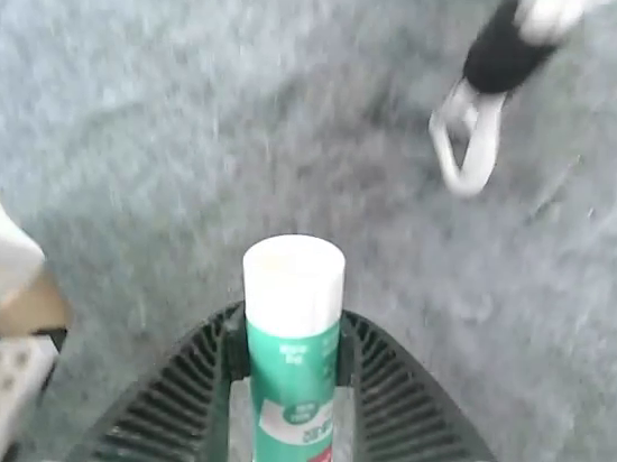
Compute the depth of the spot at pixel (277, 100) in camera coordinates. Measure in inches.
9

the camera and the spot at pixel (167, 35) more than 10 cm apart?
yes

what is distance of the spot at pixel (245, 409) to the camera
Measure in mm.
206

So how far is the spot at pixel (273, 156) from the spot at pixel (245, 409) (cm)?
11

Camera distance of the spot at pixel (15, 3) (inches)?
10

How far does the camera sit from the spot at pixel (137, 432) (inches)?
3

